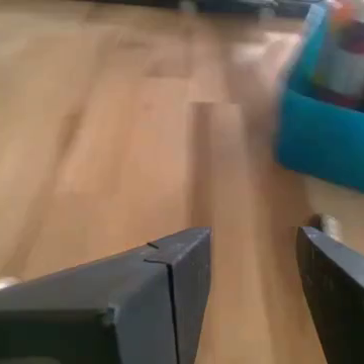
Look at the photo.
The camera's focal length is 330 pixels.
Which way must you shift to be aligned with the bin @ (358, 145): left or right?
I'd say right.
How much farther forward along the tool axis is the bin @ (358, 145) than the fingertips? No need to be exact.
The bin @ (358, 145) is 12 cm ahead.
